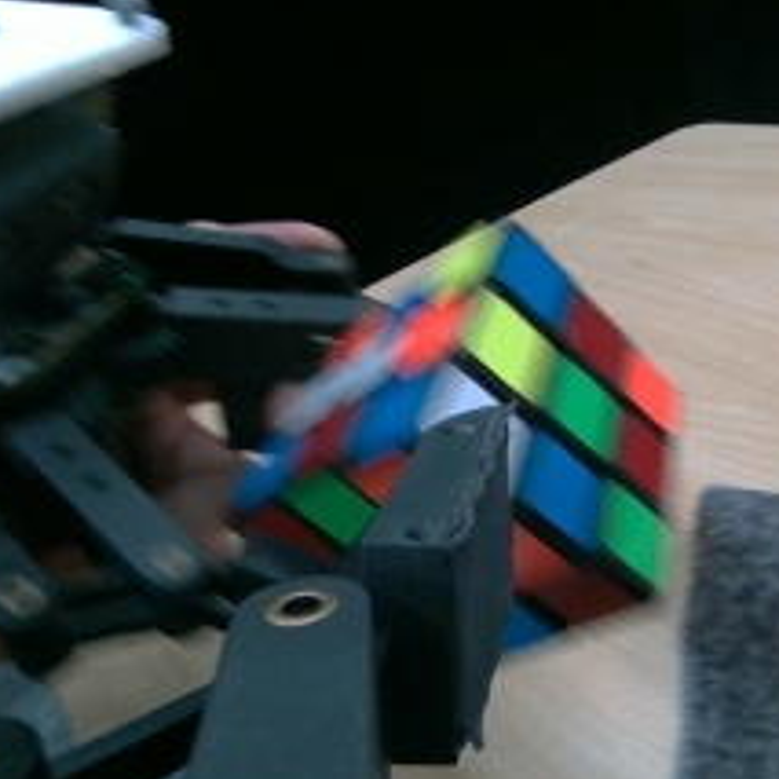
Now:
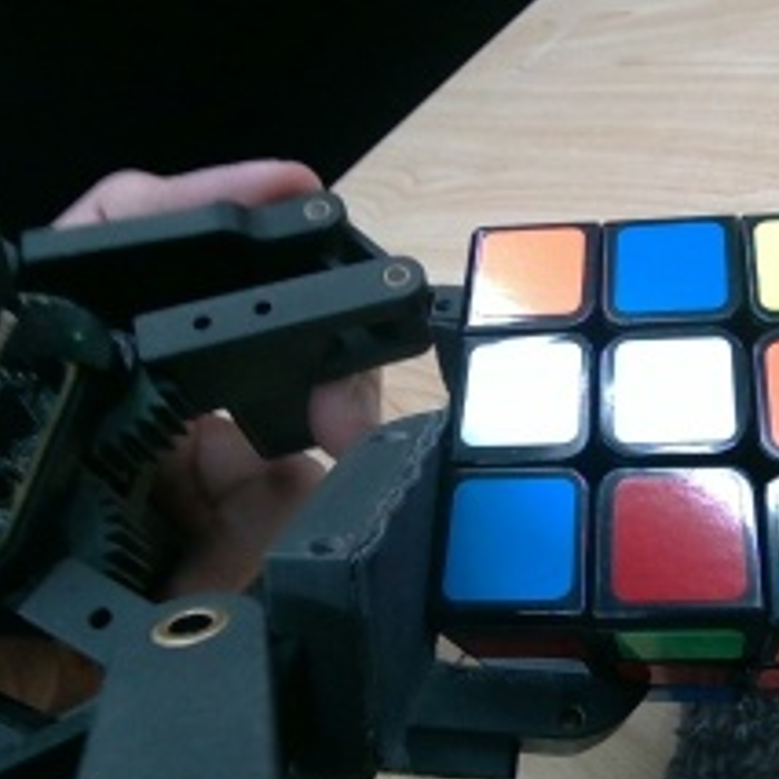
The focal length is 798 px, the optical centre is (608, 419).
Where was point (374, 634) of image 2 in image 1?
on the gripper
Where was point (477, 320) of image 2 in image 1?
moved
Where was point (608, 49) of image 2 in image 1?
[623, 247]
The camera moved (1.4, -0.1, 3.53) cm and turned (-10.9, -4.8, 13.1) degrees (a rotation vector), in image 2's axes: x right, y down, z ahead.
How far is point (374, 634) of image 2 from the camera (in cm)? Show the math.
In image 1: it moves with the camera, so can't triangulate
Depth ≈ 6.8 cm
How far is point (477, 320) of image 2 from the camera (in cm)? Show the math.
In image 1: it moved, so can't triangulate
Depth ≈ 10.2 cm
